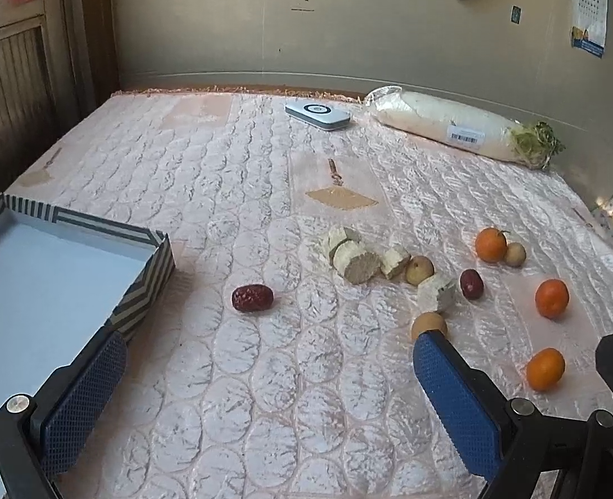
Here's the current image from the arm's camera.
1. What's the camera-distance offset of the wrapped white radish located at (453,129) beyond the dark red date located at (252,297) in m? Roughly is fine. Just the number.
0.23
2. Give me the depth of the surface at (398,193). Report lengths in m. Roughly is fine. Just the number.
0.38
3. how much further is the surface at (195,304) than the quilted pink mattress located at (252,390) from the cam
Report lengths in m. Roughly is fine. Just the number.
0.04
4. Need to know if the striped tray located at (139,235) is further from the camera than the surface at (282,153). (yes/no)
no
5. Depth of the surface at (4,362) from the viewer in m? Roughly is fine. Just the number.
0.17
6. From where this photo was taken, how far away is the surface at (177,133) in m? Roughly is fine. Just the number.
0.45
